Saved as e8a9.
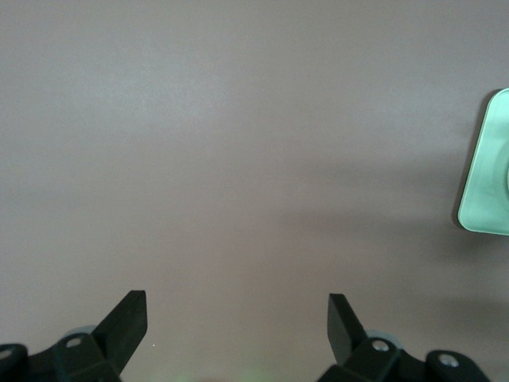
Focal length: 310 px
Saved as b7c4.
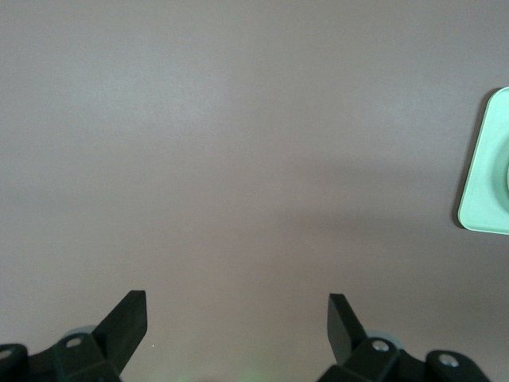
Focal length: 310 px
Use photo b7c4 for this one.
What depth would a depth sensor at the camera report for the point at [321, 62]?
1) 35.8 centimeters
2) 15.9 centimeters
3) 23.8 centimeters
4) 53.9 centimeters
4

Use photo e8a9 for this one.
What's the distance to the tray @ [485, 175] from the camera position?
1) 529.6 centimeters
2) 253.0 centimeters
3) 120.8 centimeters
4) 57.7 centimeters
4

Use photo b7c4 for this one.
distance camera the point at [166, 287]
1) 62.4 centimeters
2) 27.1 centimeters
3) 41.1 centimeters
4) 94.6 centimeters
1

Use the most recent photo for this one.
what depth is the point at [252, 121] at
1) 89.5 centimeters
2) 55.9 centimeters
2

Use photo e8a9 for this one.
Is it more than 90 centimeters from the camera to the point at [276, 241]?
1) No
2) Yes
1

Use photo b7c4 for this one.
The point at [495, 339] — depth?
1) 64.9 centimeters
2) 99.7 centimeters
1

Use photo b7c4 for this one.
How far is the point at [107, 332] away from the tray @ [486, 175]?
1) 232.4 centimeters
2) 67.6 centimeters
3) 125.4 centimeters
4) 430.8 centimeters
2

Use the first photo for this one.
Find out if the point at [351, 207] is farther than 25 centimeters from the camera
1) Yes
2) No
1

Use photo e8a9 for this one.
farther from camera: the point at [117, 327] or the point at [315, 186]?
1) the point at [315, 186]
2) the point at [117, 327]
1

